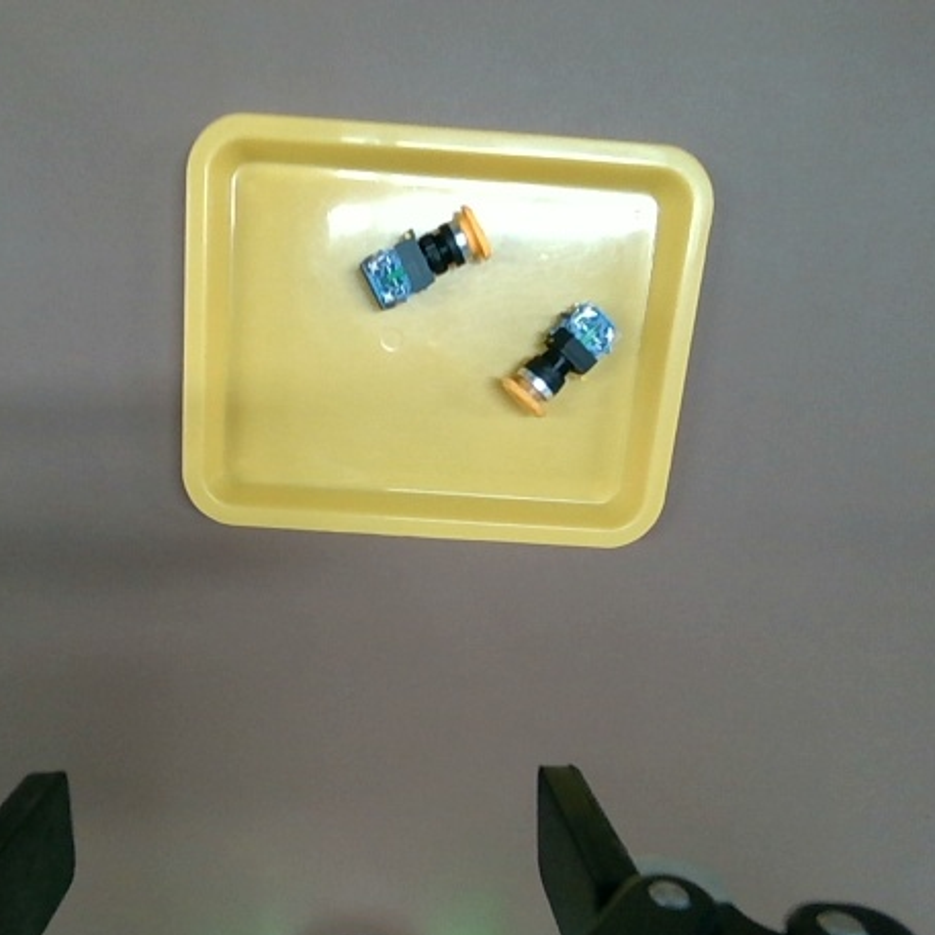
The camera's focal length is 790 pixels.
What distance separates the buttons at (420,254) from the camera?
Answer: About 506mm
How much is the width of the tray at (295,389)?
Answer: About 333mm
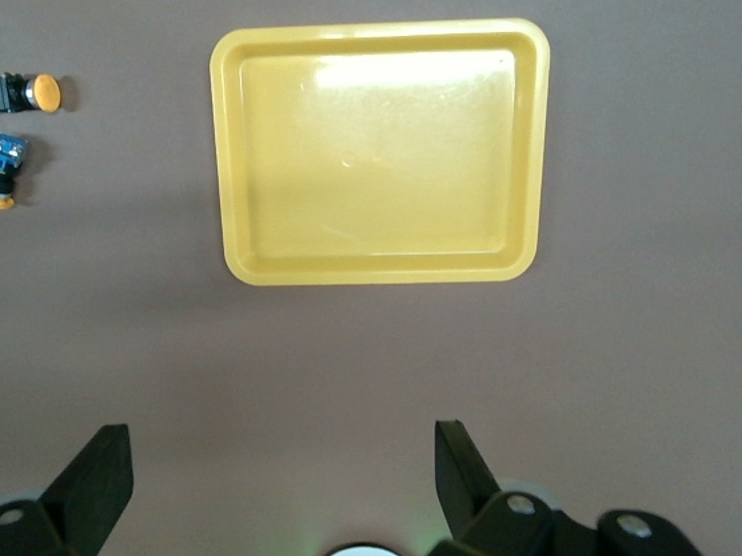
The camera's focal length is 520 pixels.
What distance separates the yellow tray at (228,148) from the camera?
Answer: About 538mm
How much is the width of the yellow tray at (228,148)?
Answer: About 333mm
